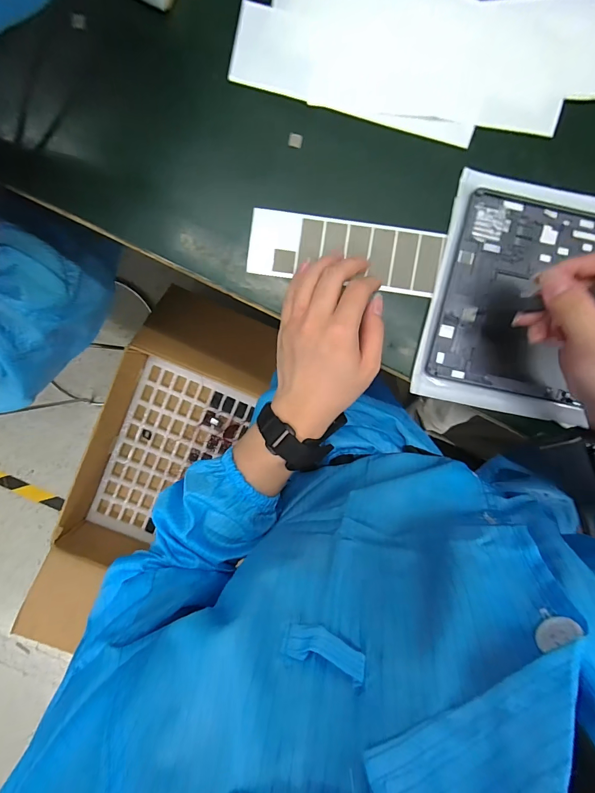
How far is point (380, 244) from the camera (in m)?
0.32
